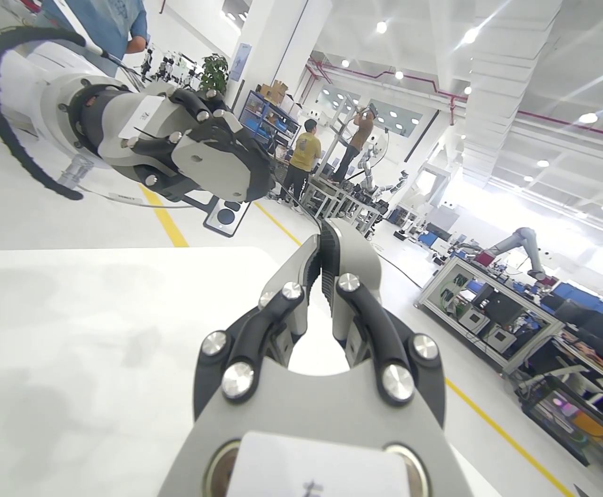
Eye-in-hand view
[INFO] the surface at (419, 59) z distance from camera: 461 cm
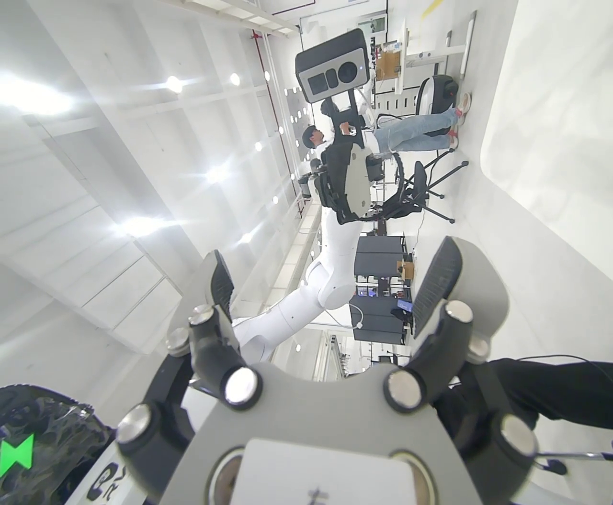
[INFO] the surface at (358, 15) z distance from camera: 500 cm
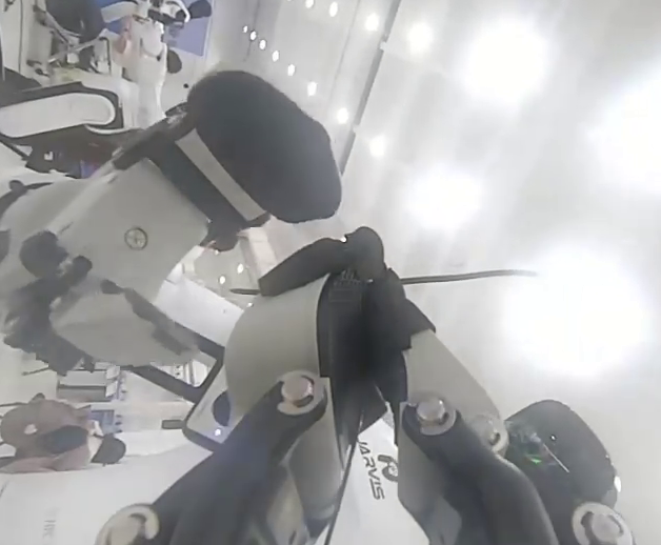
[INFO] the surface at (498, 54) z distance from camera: 352 cm
